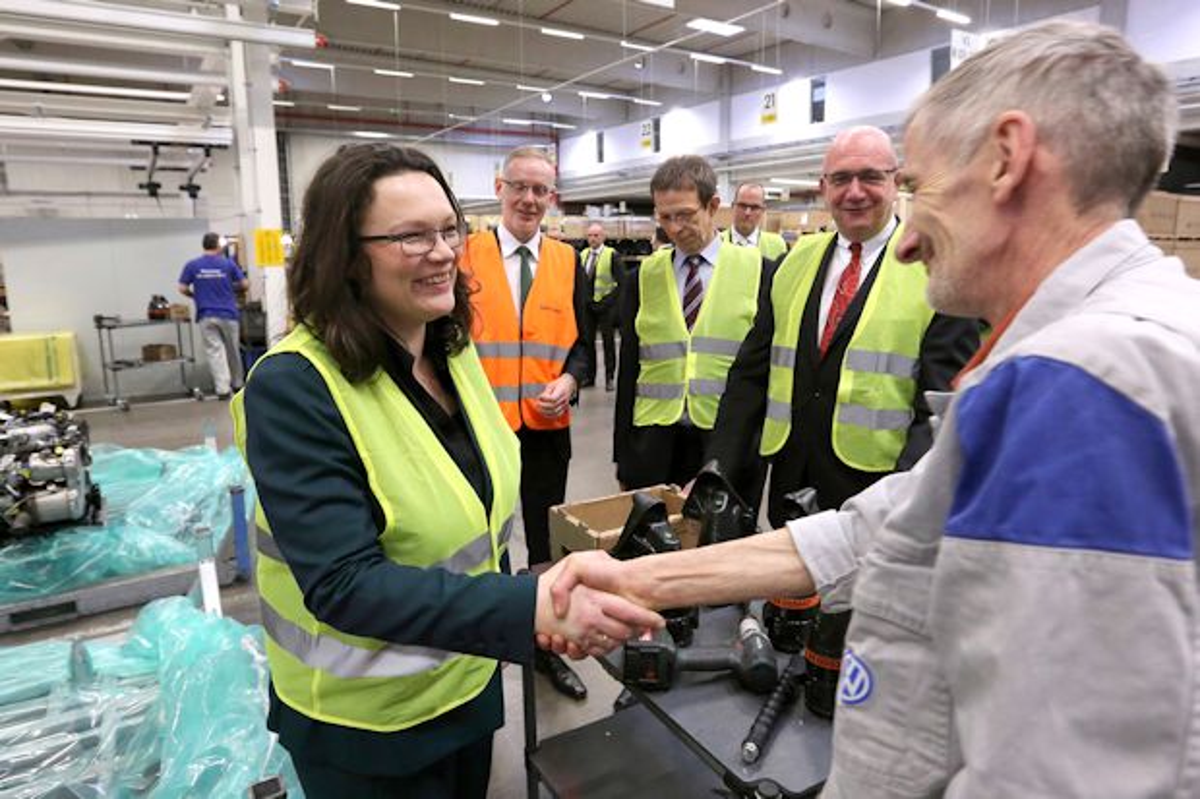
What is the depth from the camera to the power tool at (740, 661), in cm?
141.0
